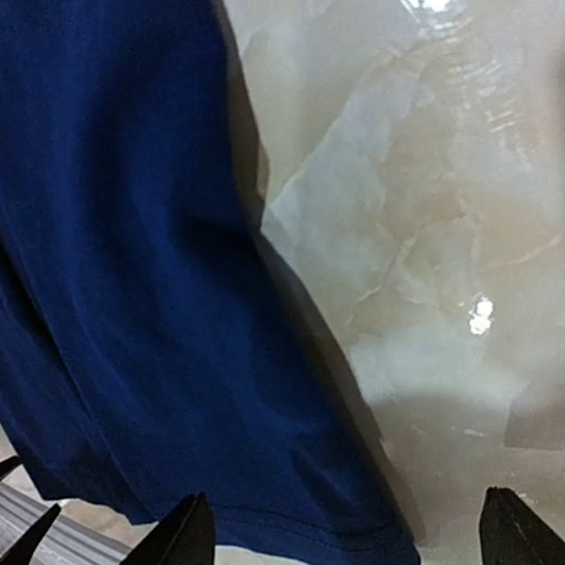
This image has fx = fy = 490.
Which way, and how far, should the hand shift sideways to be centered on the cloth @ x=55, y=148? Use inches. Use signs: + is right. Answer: -3.2
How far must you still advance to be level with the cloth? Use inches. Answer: 2.3
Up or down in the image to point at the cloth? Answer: up
